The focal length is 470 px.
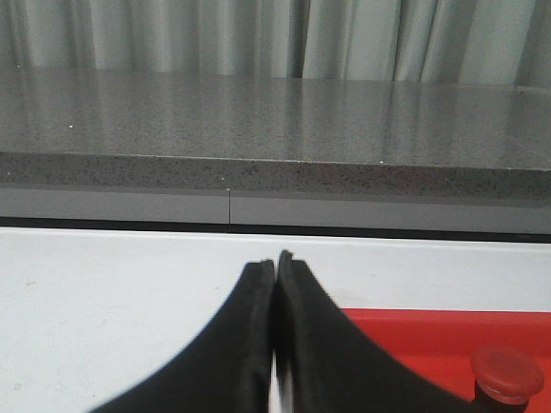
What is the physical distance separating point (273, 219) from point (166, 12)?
69.3 cm

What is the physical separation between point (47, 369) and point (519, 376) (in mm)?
325

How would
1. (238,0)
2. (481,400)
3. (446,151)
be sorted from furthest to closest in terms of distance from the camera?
(238,0)
(446,151)
(481,400)

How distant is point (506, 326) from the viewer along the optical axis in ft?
1.27

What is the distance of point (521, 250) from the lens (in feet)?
1.84

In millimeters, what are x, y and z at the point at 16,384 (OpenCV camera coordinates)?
(-189, 130, 349)

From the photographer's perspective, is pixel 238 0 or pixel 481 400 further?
pixel 238 0

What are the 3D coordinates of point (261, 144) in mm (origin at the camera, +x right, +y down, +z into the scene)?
(-18, -80, 591)

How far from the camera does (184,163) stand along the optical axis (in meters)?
0.54

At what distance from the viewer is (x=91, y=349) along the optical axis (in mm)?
385

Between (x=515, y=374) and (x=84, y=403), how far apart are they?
0.921ft

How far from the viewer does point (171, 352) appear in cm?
38.5

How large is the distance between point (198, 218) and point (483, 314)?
330mm

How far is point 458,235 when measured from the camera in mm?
581

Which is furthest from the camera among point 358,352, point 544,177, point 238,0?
point 238,0

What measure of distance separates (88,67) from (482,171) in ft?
3.13

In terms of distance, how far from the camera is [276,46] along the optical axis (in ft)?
3.51

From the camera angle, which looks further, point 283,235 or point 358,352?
point 283,235

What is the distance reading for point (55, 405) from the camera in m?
0.33

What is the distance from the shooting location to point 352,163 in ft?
1.74

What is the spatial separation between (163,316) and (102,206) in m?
0.20

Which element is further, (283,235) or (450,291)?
(283,235)

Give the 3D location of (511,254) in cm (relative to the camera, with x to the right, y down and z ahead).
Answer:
(27.4, 5.5, 54.9)
